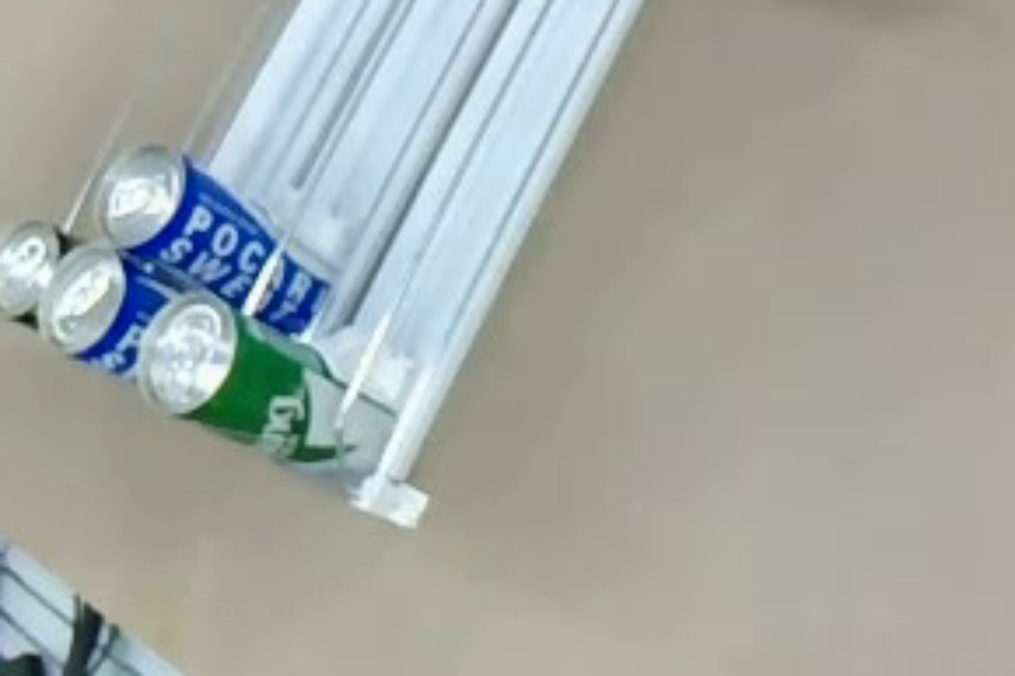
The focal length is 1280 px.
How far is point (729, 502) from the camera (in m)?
0.551
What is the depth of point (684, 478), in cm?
56.2
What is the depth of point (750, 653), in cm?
52.9
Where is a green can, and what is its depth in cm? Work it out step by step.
Pixel: (215, 369)
Edges: (238, 438), (289, 339)
Apparent span = √((289 − 238)² + (438 − 339)²) = 111 px
Actual span ≈ 4.7 cm
Distance = focal length × actual span ÷ apparent span = 1280 × 4.7 ÷ 111 = 54.2 cm
